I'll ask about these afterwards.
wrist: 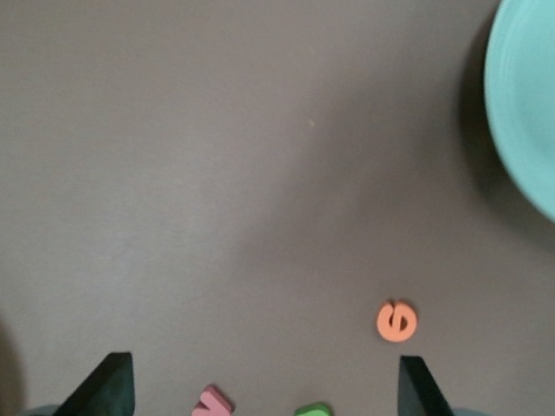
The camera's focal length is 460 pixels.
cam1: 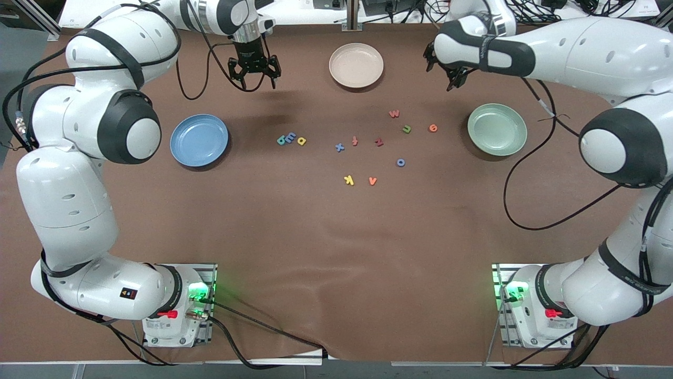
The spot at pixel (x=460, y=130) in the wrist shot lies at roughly 279 mm from the camera.
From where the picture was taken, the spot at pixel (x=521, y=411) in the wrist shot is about 305 mm away.
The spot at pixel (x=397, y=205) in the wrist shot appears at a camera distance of 289 mm.
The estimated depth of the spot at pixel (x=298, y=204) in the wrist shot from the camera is 293 mm.
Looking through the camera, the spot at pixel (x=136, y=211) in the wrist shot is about 300 mm away.
